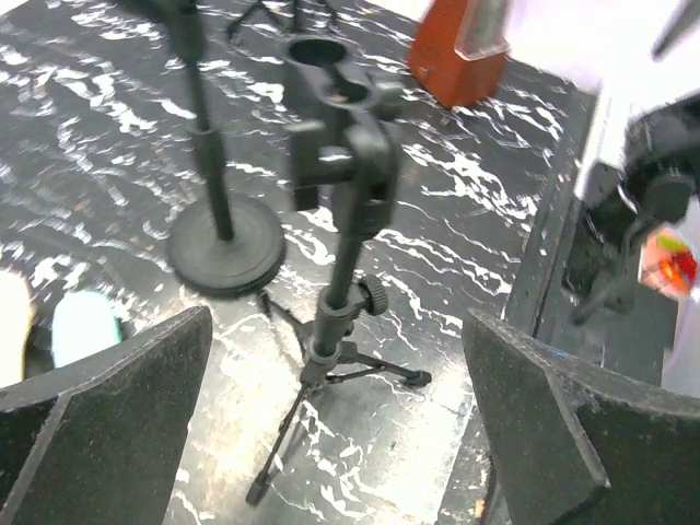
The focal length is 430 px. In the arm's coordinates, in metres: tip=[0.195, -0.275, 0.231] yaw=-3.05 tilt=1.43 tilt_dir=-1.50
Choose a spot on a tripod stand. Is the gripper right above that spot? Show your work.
Tripod stand: pixel (358, 164)
Where the gripper would land: (309, 436)
Offset right in the image ≈ 0.001 m
Offset up in the image ≈ 0.026 m
Image right, in the arm's axes = (cos(yaw), sin(yaw)) = (cos(-3.05), sin(-3.05)) = (-0.996, -0.091)
Image up, in the arm's axes = (-sin(yaw), cos(yaw)) = (0.091, -0.996)
Move = offset right × image right + offset up × image up = 0.001 × (-0.996, -0.091) + 0.026 × (0.091, -0.996) = (0.001, -0.026) m
New position = tip + move = (0.195, -0.275) + (0.001, -0.026) = (0.196, -0.301) m
Distance to move = √(0.001² + (-0.026)²) = 0.026 m
Lined up (within 0.02 m)? 0.026 ≥ 0.02, so no
